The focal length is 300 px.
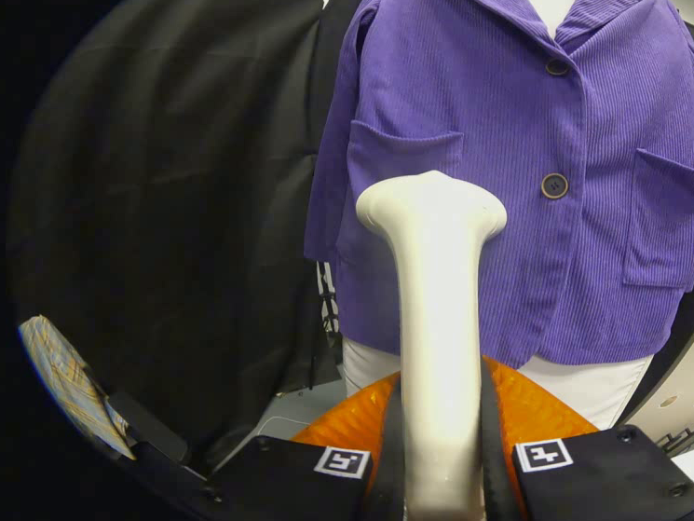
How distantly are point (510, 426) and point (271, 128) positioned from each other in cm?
105.7

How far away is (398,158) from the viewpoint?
0.25 metres

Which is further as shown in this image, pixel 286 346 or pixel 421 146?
pixel 286 346

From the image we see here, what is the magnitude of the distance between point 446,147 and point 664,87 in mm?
250

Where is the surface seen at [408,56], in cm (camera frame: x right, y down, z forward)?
(3.9, -22.1, 22.4)

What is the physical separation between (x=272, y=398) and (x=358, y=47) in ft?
4.25

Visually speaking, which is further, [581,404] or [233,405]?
[233,405]

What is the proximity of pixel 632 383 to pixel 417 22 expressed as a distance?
0.53 metres

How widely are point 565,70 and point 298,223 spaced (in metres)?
1.02

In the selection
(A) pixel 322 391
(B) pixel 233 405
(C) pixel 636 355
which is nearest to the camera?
(C) pixel 636 355

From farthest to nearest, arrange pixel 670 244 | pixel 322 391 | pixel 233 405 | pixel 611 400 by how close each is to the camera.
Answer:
pixel 322 391 → pixel 233 405 → pixel 611 400 → pixel 670 244

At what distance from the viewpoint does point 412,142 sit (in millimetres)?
233

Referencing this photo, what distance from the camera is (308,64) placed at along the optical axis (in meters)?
0.94

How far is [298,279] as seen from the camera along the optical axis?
3.840 ft

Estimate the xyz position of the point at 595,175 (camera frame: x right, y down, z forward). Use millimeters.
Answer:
(199, -82, 180)

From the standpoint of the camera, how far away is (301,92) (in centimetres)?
97.4

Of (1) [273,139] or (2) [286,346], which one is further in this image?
(2) [286,346]

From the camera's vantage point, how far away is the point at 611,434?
0.05 m

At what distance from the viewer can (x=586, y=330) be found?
0.21 m

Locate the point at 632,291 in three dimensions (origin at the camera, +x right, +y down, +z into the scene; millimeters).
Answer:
(257, 38, 188)

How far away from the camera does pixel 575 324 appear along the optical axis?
215mm

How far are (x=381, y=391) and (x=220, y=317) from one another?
0.92m

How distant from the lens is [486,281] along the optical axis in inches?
9.67
